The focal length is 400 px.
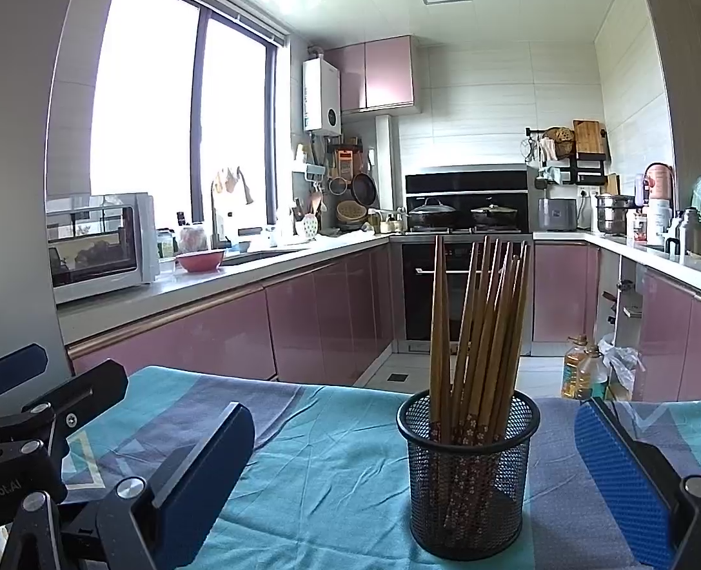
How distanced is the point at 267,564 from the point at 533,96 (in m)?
2.98

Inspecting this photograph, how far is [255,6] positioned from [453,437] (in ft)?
8.01

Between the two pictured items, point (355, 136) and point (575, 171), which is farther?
point (355, 136)

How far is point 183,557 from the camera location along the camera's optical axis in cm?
6.7

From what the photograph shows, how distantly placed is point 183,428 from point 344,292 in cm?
148.3

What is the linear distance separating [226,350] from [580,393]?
1461 mm

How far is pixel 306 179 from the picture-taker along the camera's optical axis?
248.0 centimetres

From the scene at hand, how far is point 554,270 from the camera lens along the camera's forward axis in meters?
2.07

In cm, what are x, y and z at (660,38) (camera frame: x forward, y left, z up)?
(110.5, -132.3, 114.8)

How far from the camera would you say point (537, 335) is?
218.8cm

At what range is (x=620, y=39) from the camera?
1.58 metres

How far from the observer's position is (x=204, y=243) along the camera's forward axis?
1577mm

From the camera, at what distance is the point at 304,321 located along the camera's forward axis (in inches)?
58.71

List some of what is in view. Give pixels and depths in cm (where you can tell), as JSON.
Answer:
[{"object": "matt woven tablecloth", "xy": [333, 508], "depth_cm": 27.2}, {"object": "black wire-mesh pen holder", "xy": [466, 479]}]

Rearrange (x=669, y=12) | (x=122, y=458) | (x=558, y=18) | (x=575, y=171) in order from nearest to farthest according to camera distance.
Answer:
1. (x=122, y=458)
2. (x=669, y=12)
3. (x=558, y=18)
4. (x=575, y=171)

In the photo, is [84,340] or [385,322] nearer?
[84,340]

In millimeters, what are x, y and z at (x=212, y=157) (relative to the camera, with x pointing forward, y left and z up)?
(1905, 733, 655)

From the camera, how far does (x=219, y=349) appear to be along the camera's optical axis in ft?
3.38
